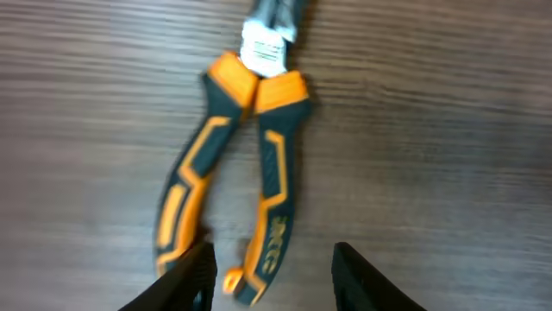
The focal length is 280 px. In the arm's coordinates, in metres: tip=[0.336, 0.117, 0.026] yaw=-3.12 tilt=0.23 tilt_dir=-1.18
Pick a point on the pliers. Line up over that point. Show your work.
Pliers: pixel (274, 177)
Spot straight below the gripper: (278, 230)
Error right in the picture ≈ -0.002 m
Error up in the picture ≈ 0.022 m
Picture right, in the arm's axes = (cos(yaw), sin(yaw)) = (cos(-3.12), sin(-3.12)) = (-1.000, -0.022)
Picture up, in the arm's axes = (-sin(yaw), cos(yaw)) = (0.022, -1.000)
Move = error right × picture right + error up × picture up = -0.002 × (-1.000, -0.022) + 0.022 × (0.022, -1.000) = (0.002, -0.022) m
New position = tip + move = (0.336, 0.117) + (0.002, -0.022) = (0.338, 0.095) m
Distance to move = √(0.002² + (-0.022)²) = 0.022 m
Already lined up (within 0.02 m)? 0.022 ≥ 0.02, so no
